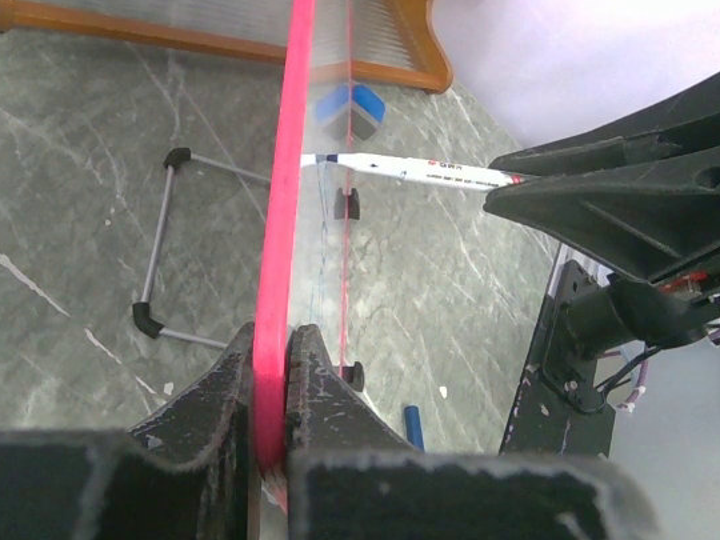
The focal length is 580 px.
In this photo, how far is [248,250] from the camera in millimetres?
438

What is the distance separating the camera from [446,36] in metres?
0.803

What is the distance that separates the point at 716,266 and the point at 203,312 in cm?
29.3

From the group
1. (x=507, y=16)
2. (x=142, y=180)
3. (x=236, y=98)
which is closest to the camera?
(x=142, y=180)

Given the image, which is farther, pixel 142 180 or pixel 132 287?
pixel 142 180

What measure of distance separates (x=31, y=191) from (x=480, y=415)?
0.399 m

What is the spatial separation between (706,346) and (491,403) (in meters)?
0.498

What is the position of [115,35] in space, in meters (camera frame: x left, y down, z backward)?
(0.192, -0.184, -0.432)

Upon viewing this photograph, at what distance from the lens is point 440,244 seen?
590 millimetres

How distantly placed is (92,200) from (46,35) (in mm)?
144

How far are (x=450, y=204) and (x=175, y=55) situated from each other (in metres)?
0.316

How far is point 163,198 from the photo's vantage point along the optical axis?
0.410 meters

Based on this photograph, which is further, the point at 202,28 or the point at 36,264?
the point at 202,28

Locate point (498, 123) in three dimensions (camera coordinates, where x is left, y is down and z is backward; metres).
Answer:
(-0.181, -0.194, -0.781)

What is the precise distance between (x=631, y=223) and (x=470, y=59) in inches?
24.87

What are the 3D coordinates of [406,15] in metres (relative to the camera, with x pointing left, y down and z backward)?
(-0.056, -0.319, -0.726)

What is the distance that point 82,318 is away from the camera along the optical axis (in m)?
0.337

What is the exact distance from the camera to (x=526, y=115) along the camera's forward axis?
0.827 meters

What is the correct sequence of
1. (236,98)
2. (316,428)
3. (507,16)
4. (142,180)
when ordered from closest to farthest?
1. (316,428)
2. (142,180)
3. (236,98)
4. (507,16)

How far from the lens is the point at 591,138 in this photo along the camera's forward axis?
24.1 cm

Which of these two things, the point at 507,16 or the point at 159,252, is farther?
the point at 507,16

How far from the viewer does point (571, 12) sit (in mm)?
726

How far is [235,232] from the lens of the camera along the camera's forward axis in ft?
1.438
